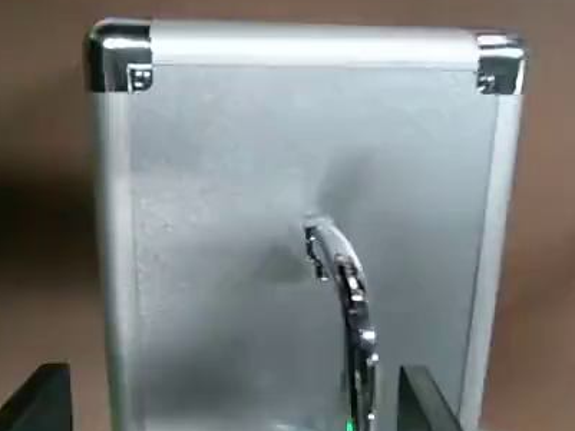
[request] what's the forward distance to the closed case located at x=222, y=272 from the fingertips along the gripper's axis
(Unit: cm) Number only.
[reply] 5.0
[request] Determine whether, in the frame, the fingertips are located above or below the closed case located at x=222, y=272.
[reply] below
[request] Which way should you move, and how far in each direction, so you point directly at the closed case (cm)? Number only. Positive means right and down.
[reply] [-0.9, -1.6]
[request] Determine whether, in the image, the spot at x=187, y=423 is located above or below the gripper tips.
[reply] below
